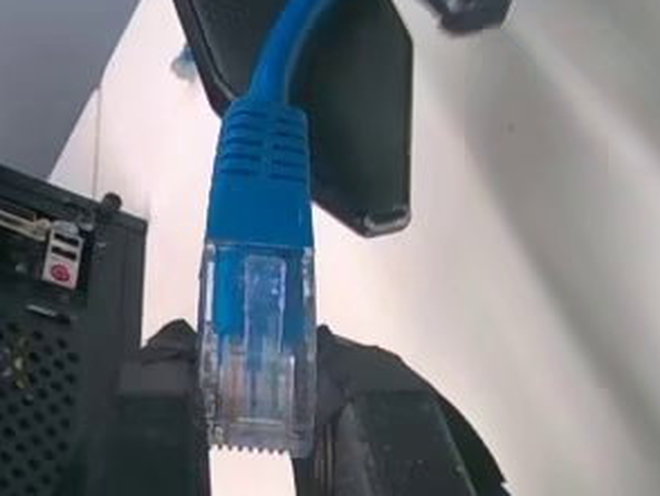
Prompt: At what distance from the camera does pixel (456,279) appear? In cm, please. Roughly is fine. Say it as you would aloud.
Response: Twenty-one centimetres.

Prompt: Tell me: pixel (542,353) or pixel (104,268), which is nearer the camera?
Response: Pixel (542,353).

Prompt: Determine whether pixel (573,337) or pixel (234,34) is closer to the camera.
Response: Pixel (234,34).

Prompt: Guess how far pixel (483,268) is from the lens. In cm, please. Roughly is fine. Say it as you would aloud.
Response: Twenty centimetres.

